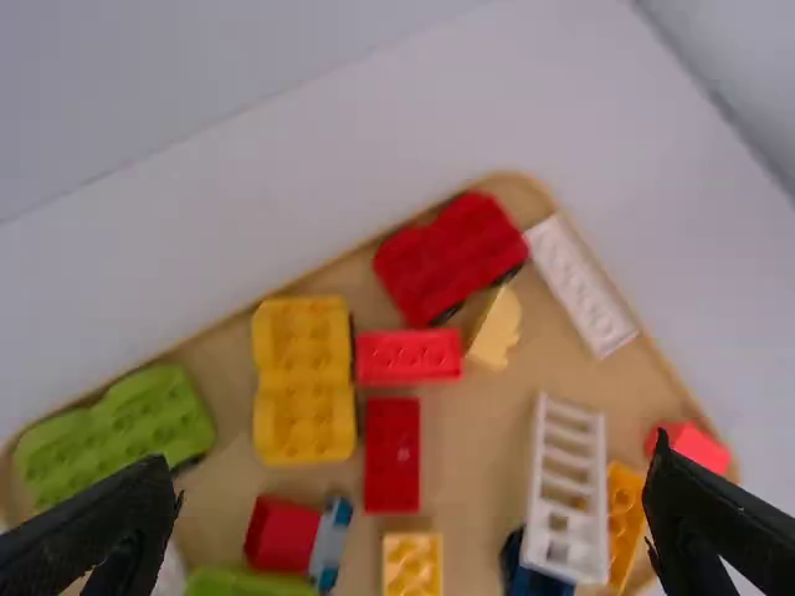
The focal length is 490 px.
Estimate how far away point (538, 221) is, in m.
0.341
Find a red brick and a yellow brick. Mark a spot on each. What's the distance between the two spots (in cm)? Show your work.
Red brick: at (394, 456), depth ≈ 27.7 cm
Yellow brick: at (410, 565), depth ≈ 26.1 cm
Gap in the image plane ≈ 5.5 cm
Depth gap = 27.7 - 26.1 = 1.6 cm
Total distance = √(gap in the image plane² + depth gap²) = √(5.5² + 1.6²) = 5.7 cm
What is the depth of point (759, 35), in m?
0.360
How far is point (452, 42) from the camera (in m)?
0.381
